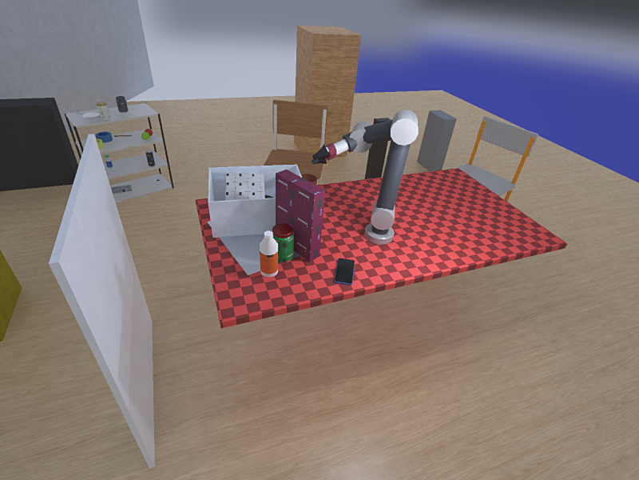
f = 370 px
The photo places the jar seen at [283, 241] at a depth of 1.35 m.
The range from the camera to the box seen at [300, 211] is 1.34 m.
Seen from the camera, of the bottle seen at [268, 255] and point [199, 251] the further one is point [199, 251].
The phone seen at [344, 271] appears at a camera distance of 1.39 m.
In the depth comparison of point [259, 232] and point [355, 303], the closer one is point [259, 232].
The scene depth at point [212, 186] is 1.70 m.
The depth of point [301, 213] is 1.34 m.
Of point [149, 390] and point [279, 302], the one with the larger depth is point [149, 390].
